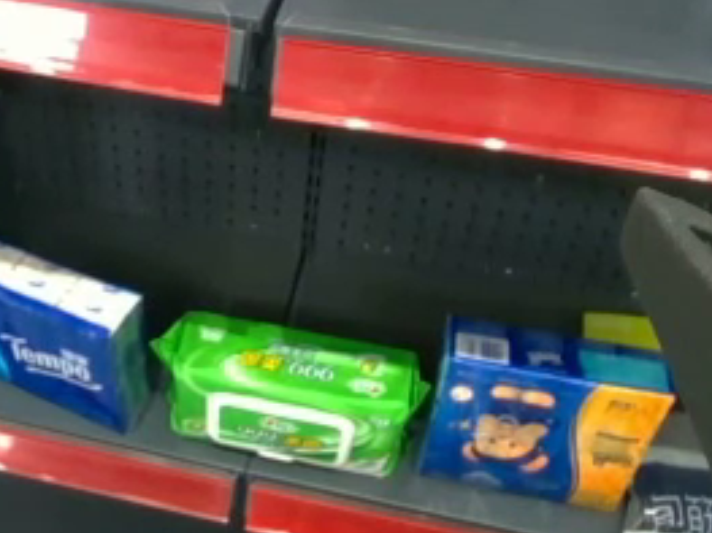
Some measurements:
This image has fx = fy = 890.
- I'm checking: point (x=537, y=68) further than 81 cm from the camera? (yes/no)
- No
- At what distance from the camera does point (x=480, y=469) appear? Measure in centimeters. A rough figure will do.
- Close to 70 cm.
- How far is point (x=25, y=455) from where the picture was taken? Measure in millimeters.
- Approximately 666 mm.
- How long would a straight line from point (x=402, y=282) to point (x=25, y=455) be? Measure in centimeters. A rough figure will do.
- It's about 38 cm.
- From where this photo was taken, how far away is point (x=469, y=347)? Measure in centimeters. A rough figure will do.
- Somewhere near 64 cm.
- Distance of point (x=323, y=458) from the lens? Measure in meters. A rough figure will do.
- Approximately 0.68 m.
